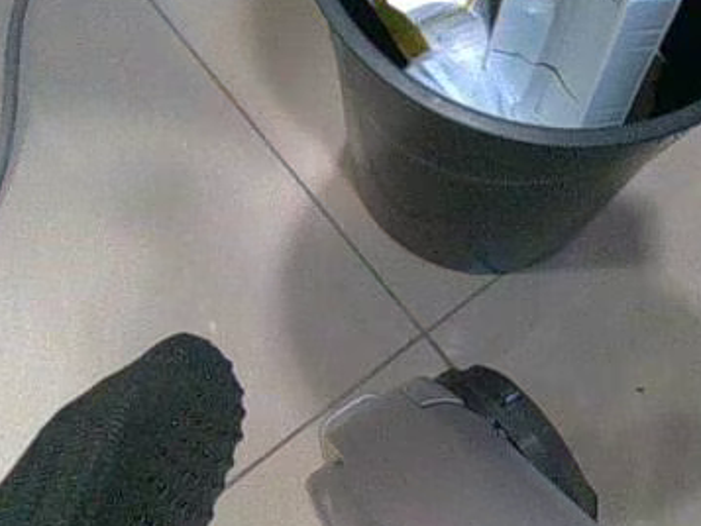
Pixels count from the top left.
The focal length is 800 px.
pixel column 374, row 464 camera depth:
0.249 m.
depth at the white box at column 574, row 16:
0.439 m.
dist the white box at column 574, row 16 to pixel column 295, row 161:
0.279 m.
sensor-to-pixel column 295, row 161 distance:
0.655 m.
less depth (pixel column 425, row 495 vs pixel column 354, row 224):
Pixel column 425, row 495.
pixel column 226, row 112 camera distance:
0.670 m.
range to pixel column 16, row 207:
0.645 m.
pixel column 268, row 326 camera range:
0.613 m.
